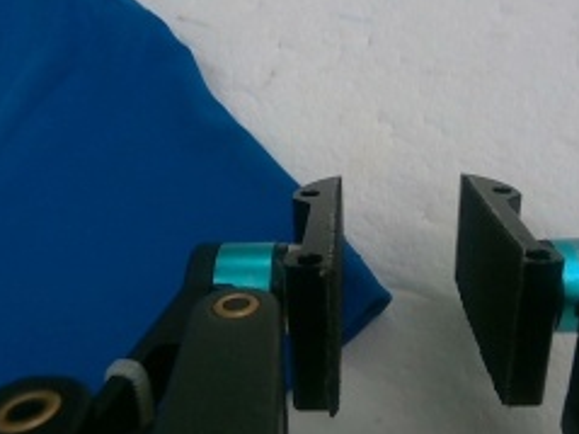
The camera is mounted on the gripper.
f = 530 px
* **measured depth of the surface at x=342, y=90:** 146 millimetres.
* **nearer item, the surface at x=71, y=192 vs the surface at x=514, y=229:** The surface at x=514, y=229.
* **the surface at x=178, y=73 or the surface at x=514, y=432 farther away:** The surface at x=178, y=73.
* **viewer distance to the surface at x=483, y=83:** 134 millimetres.
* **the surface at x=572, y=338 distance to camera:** 91 millimetres.
